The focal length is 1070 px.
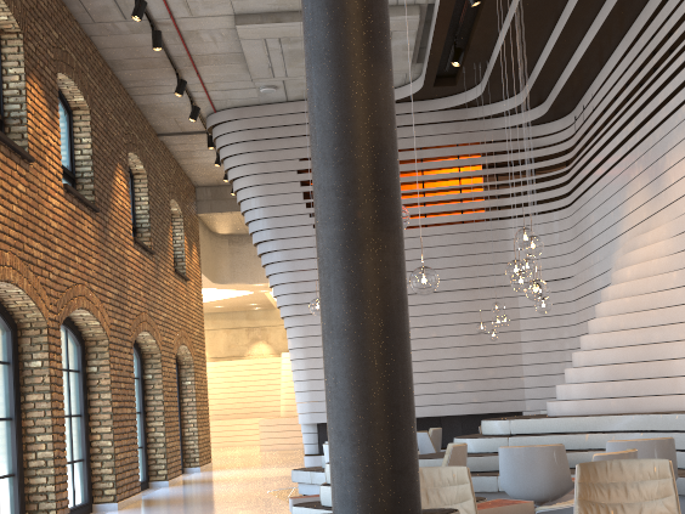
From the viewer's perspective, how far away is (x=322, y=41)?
4.55 m

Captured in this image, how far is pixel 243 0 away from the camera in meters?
13.3

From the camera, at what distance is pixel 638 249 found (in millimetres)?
11807

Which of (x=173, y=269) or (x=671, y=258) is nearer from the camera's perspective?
(x=671, y=258)

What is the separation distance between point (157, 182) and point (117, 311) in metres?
4.60

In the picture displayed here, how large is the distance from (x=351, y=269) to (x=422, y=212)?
1290 centimetres

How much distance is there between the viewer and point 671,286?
1094 centimetres

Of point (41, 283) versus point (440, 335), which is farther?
point (440, 335)

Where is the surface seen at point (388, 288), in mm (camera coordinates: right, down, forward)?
(188, 132, 4400)

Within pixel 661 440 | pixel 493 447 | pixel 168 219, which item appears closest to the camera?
pixel 661 440

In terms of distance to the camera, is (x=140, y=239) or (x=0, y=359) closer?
(x=0, y=359)

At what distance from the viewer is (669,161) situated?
1115cm

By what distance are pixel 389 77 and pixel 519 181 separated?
12663 millimetres

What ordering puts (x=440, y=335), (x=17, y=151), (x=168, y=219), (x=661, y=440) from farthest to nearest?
(x=168, y=219) > (x=440, y=335) > (x=17, y=151) > (x=661, y=440)

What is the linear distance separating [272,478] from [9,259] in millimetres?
9080

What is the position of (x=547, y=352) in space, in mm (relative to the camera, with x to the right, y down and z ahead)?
(3155, 1481, 16383)

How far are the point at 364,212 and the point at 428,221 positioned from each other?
1282 cm

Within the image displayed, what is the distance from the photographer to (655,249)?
11.4 meters

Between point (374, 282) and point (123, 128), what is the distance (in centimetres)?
1235

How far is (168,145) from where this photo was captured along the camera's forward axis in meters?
20.0

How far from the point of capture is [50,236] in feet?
37.9

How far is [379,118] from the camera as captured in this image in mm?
4504

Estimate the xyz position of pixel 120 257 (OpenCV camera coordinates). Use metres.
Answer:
(-3.14, 0.01, 15.28)
